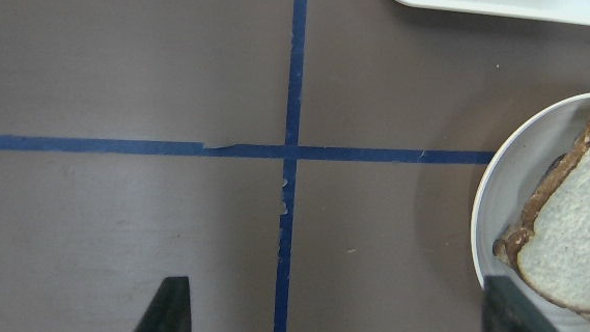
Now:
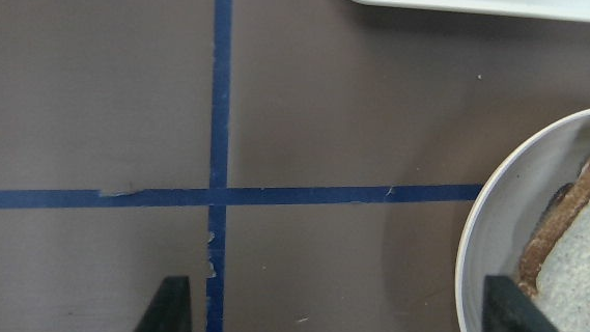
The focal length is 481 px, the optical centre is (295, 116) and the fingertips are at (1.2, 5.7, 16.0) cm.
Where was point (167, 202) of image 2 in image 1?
[253, 155]
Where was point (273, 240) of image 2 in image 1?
[331, 187]
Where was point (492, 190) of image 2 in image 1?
[502, 156]
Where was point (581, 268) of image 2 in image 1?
[569, 217]
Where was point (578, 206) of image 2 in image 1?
[568, 169]
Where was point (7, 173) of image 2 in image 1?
[135, 128]
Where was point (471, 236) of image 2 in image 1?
[484, 192]
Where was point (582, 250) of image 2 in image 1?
[570, 203]
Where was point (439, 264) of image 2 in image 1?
[459, 213]
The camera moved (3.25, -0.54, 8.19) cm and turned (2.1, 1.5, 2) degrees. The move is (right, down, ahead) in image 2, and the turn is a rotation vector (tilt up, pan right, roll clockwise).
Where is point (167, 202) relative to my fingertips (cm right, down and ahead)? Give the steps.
In image 1: (253, 155)
Lens distortion: small
Without the rotation = (253, 155) rotated by (-2.1, -1.5, -2) degrees = (242, 175)
Shift in x = 242 - 167 = 75 px
Pixels from centre = 242 - 295 = -53 px
Depth = (focal length * move right - pixels from centre * move ahead) / shift = (481 * 3.25 - (-53) * 8.19) / 75 = (1563.25 - (-434.07)) / 75 = 1997.32 / 75 = 26.6 cm
Right of the camera = (x - centre x) * depth / focal length = (167 - 295) * 26.6 / 481 = -7.1 cm
Down from the camera = (y - centre y) * depth / focal length = (202 - 116) * 26.6 / 481 = 4.8 cm
From the fingertips = (right, down, depth) - fingertips = (-7.1, 4.8, 26.6) - (1.2, 5.7, 16.0) = (-8.3, -0.9, 10.6) cm
Between the fingers? no
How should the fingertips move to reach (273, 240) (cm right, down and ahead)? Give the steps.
In image 1: (331, 187)
Lens distortion: small
Without the rotation = (331, 187) rotated by (-2.1, -1.5, -2) degrees = (321, 204)
Shift in x = 321 - 273 = 48 px
Pixels from centre = 321 - 295 = 26 px
Depth = (focal length * move right - pixels from centre * move ahead) / shift = (481 * 3.25 - 26 * 8.19) / 48 = (1563.25 - 212.94) / 48 = 1350.31 / 48 = 28.1 cm
Right of the camera = (x - centre x) * depth / focal length = (273 - 295) * 28.1 / 481 = -1.3 cm
Down from the camera = (y - centre y) * depth / focal length = (240 - 116) * 28.1 / 481 = 7.2 cm
From the fingertips = (right, down, depth) - fingertips = (-1.3, 7.2, 28.1) - (1.2, 5.7, 16.0) = (-2.5, 1.5, 12.1) cm
Between the fingers? no
